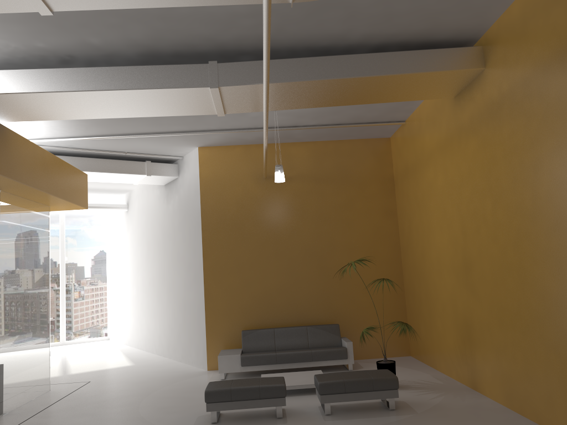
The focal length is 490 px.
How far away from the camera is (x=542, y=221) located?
4.96 metres

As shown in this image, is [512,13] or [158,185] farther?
[158,185]

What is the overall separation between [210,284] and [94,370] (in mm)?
3270

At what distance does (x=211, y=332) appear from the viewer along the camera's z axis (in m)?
9.70

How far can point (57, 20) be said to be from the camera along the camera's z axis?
5.07 metres

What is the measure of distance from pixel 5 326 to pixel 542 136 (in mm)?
7531

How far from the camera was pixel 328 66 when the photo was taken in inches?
233

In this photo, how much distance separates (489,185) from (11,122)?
7337 millimetres

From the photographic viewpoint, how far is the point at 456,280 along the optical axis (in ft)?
23.8

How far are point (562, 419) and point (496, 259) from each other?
73.2 inches

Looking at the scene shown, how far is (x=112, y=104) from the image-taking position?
20.4 feet

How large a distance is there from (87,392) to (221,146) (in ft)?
17.1

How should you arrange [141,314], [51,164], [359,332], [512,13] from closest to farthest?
[512,13] → [51,164] → [359,332] → [141,314]

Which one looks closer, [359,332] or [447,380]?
[447,380]

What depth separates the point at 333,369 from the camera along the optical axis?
8.90 metres

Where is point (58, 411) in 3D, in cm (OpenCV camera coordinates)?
(-325, 288, 709)

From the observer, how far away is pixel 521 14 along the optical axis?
5.13 m

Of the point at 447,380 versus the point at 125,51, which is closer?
the point at 125,51

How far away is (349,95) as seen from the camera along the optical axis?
649 cm

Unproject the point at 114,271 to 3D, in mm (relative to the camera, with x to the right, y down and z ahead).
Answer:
(-5439, 1920, 15841)

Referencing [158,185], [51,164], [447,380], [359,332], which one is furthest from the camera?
[158,185]

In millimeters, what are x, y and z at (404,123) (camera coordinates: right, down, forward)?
(2282, -1687, 9263)

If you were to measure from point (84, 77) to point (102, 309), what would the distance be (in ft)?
40.1
